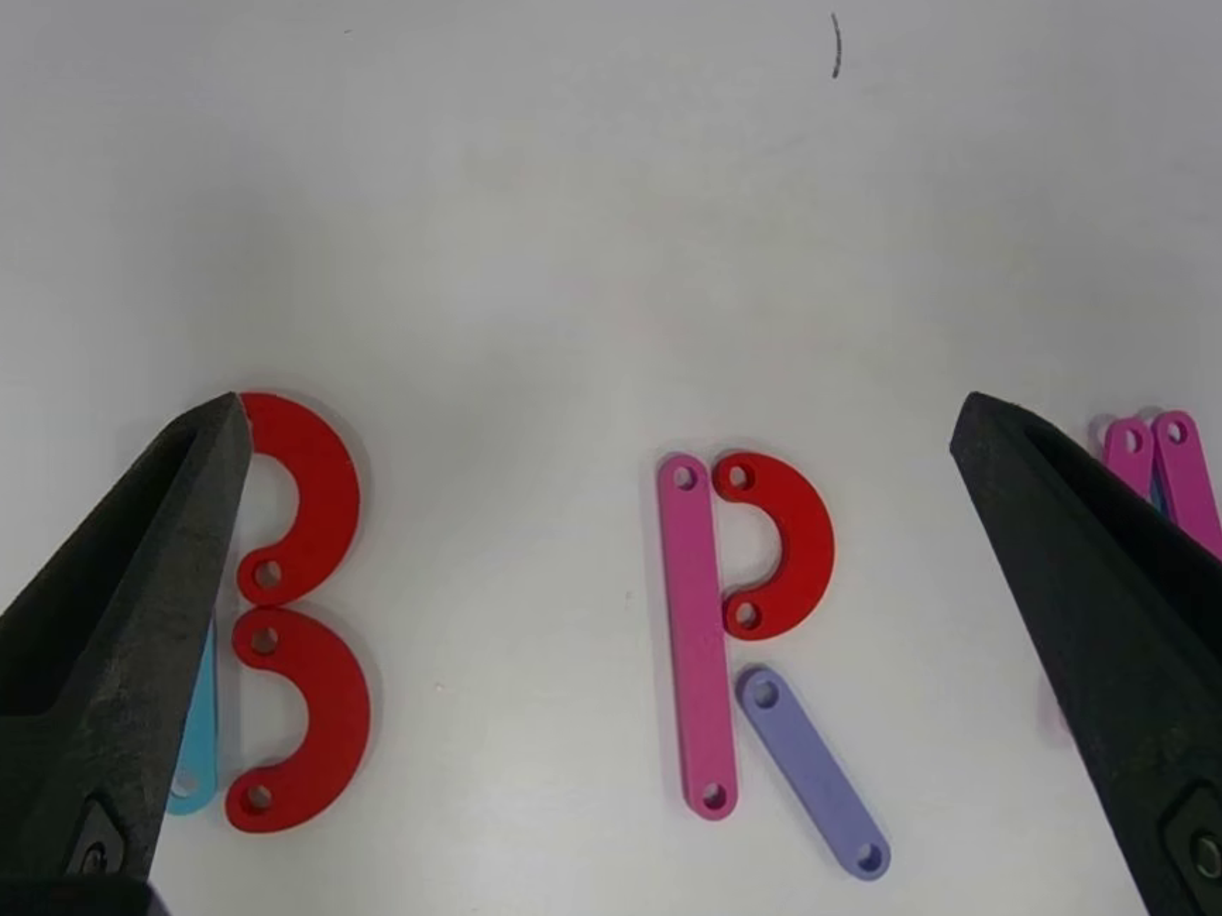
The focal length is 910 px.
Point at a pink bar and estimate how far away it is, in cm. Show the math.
Pixel: (682, 479)
Opposite edges: (681, 453), (713, 818)
Size in pixels = √((713 - 681)² + (818 - 453)²) = 366 px
Actual size ≈ 13.2 cm
Depth = focal length · actual size / size in pixels = 910 · 13.2 / 366 = 32.8 cm
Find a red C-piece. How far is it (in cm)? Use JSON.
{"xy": [769, 606], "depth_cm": 33.5}
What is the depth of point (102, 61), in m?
0.323
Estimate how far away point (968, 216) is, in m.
0.376
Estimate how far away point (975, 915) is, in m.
0.340
